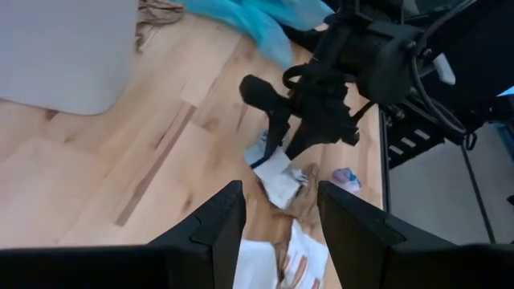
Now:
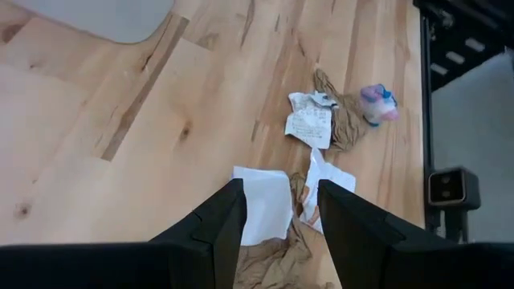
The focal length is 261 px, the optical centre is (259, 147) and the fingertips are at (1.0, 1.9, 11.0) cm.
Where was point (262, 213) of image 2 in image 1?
[250, 280]
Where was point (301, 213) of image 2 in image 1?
[283, 279]
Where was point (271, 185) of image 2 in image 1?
[257, 256]
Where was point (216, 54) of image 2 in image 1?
[216, 136]
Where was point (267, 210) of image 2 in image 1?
[253, 281]
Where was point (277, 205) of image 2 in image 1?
[262, 277]
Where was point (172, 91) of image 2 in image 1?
[179, 167]
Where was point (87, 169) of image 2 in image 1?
[102, 233]
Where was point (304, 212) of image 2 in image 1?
[285, 278]
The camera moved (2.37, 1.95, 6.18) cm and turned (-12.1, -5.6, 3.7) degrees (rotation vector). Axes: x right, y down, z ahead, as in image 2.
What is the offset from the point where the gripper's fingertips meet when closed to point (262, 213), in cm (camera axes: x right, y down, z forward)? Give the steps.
Same point in image 1: (250, 280)
Lens distortion: small
With the camera's turn undone = (250, 280) rotated by (12.1, 5.6, -3.7) degrees = (282, 216)
Disparity in x = 282 − 262 = 20 px
Pixels from centre = 282 − 259 = 23 px
Depth = (focal length × move right − pixels from centre × move ahead) / disparity = (261 × 2.37 − 23 × 6.18) / 20 = (618.57 − 142.14) / 20 = 476.43 / 20 = 23.8 cm
Right of the camera = (x − centre x) × depth / focal length = (262 − 259) × 23.8 / 261 = 0.3 cm
Down from the camera = (y − centre y) × depth / focal length = (213 − 147) × 23.8 / 261 = 6.0 cm
From the fingertips = (right, down, depth) − fingertips = (0.3, 6.0, 23.8) − (1.0, 1.9, 11.0) = (-0.7, 4.1, 12.8) cm
If I closed now, would that point be between the fingertips? no
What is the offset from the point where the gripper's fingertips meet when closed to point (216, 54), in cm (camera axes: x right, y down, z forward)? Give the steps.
Same point in image 1: (216, 136)
Lens distortion: small
With the camera's turn undone = (216, 136) rotated by (12.1, 5.6, -3.7) degrees = (239, 82)
Disparity in y = 82 − 54 = 28 px
Pixels from centre = 82 − 147 = -65 px
Depth = (focal length × move down − pixels from centre × move ahead) / disparity = (261 × 1.95 − (-65) × 6.18) / 28 = (508.95 − (-401.7)) / 28 = 910.65 / 28 = 32.5 cm
Right of the camera = (x − centre x) × depth / focal length = (216 − 259) × 32.5 / 261 = -5.4 cm
Down from the camera = (y − centre y) × depth / focal length = (54 − 147) × 32.5 / 261 = -11.6 cm
From the fingertips = (right, down, depth) − fingertips = (-5.4, -11.6, 32.5) − (1.0, 1.9, 11.0) = (-6.4, -13.5, 21.5) cm
If I closed now, would that point be between the fingertips? no
